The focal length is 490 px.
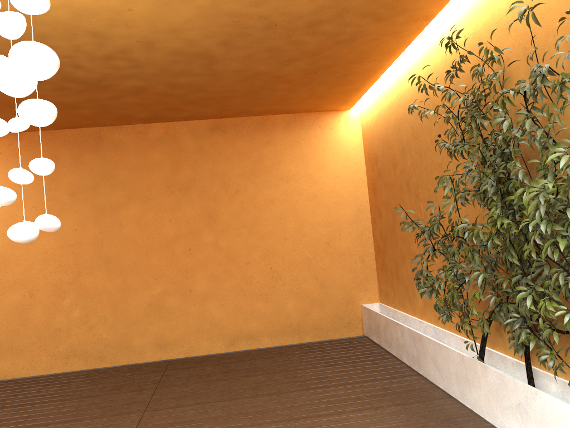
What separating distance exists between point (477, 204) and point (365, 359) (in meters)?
2.30

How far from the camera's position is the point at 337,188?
21.5ft

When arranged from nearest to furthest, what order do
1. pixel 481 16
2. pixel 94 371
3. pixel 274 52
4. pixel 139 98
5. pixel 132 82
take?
pixel 481 16, pixel 274 52, pixel 132 82, pixel 139 98, pixel 94 371

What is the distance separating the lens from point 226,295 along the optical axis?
633 cm

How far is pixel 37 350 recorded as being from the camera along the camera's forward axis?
6.04 meters

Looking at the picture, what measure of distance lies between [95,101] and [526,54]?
4.10 metres

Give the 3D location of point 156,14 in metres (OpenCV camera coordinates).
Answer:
(-0.88, -1.37, 3.40)

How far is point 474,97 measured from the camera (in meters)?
3.14

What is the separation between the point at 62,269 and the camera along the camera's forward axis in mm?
6123

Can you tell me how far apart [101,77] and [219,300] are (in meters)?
3.08

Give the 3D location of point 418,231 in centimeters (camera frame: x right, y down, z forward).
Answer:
(135, 18, 496)

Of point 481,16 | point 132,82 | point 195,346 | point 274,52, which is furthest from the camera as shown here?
point 195,346

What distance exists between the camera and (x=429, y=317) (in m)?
4.89

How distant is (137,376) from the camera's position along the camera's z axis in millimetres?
5472

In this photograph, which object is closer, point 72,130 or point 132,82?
point 132,82

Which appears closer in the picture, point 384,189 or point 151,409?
point 151,409

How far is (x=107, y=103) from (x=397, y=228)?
11.4 ft

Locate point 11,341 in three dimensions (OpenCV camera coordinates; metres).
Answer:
(-3.33, 1.56, 6.01)

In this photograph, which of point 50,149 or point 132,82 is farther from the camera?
point 50,149

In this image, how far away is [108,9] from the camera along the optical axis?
3.26 meters

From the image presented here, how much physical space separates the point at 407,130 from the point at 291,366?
2740 mm

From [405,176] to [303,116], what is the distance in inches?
76.3

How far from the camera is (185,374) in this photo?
5.36 m
